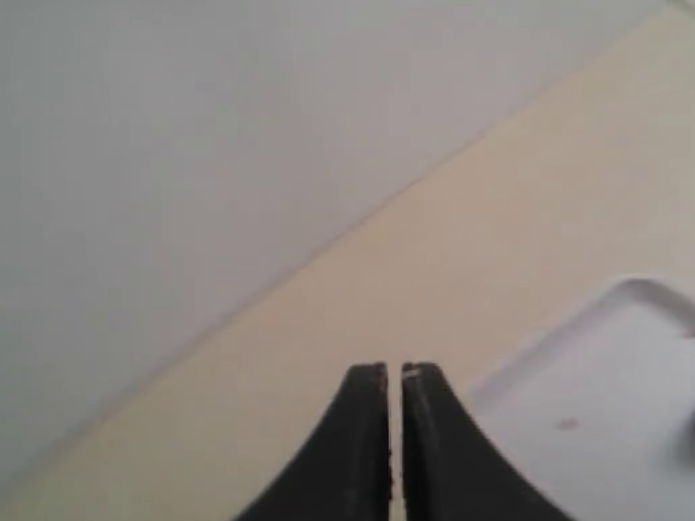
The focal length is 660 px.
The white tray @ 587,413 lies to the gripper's right.
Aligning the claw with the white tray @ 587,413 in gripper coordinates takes 12 cm right and 16 cm down.
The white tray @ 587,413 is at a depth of 39 cm.
